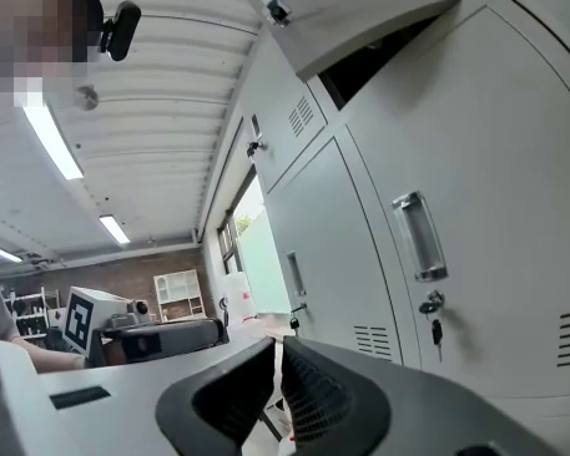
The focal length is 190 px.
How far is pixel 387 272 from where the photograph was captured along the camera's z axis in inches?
9.60

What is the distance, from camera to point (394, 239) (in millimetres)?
233

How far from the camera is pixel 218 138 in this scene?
6.639 feet

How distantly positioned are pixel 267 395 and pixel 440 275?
0.728 feet

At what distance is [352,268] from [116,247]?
14.790ft

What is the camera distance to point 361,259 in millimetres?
281

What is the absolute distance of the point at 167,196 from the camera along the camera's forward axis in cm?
265.4

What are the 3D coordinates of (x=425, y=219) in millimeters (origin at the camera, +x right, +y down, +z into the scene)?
(169, -12, 196)

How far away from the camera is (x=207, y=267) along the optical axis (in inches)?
153.10

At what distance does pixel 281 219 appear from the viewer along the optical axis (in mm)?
473

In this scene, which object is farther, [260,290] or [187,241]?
[187,241]

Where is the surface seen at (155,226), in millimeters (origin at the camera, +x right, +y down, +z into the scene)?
(-2570, -74, 3298)

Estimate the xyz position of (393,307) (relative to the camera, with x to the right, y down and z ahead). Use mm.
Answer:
(157, 112, 235)

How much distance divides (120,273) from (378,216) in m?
4.61

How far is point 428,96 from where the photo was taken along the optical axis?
169 millimetres

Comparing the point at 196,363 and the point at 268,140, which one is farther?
the point at 268,140

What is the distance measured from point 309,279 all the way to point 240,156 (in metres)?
2.00

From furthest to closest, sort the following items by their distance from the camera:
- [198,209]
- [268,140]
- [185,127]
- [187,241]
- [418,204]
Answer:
[187,241], [198,209], [185,127], [268,140], [418,204]

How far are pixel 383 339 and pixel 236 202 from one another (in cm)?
289.8

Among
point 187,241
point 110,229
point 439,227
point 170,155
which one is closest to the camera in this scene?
point 439,227

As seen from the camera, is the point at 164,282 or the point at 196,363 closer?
the point at 196,363

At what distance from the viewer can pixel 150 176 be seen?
7.015 ft

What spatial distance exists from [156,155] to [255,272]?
6.423 feet
